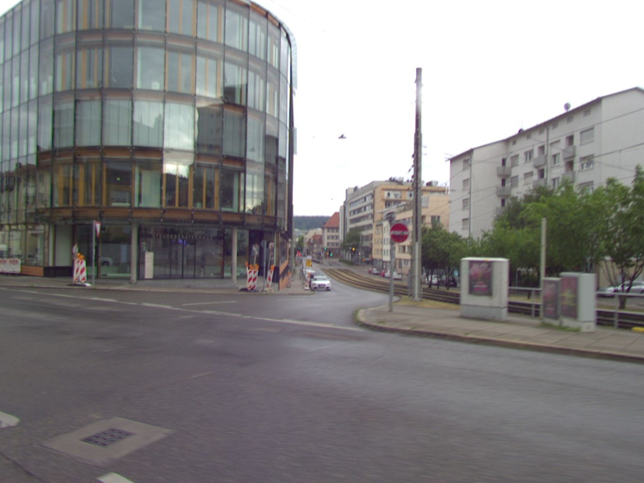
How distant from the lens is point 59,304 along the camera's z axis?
15.3 m

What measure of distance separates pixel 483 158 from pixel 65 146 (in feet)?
180

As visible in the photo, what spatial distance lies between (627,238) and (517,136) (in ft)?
147

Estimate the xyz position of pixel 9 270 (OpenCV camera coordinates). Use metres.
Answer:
(-19.66, 1.73, 30.11)

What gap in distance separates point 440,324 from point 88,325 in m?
7.67

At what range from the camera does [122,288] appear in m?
25.1

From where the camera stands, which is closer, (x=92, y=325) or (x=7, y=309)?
(x=92, y=325)

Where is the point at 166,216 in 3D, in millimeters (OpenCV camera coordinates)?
(-8685, -1347, 26806)

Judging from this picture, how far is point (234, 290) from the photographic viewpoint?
28572mm

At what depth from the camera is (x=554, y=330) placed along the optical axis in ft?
33.1

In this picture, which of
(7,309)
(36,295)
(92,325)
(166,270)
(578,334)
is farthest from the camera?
(166,270)

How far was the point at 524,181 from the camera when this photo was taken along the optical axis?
6336 centimetres

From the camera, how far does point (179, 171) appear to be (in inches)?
1068

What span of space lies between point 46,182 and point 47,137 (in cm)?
670

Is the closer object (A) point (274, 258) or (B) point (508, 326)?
(B) point (508, 326)

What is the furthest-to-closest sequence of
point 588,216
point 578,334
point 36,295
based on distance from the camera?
point 588,216, point 36,295, point 578,334

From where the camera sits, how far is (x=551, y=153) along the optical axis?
57833 mm

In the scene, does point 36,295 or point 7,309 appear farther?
point 36,295

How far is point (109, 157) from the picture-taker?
2647 centimetres

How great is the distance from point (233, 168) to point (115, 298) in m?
12.0

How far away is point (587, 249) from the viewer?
2731cm

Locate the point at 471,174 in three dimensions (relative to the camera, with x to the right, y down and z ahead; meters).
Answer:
(20.71, -8.99, 67.32)

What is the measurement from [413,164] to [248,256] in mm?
13048
